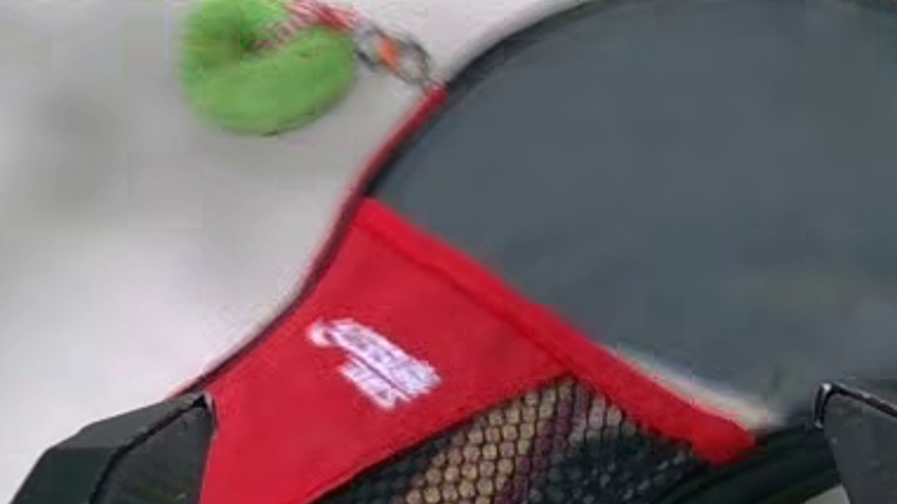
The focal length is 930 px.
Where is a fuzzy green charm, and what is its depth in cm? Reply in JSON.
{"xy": [253, 88], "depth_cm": 30.9}
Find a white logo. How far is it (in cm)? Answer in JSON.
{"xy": [389, 375], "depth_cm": 23.1}
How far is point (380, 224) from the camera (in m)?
0.259
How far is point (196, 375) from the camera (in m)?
0.253
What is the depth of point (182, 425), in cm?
9.4
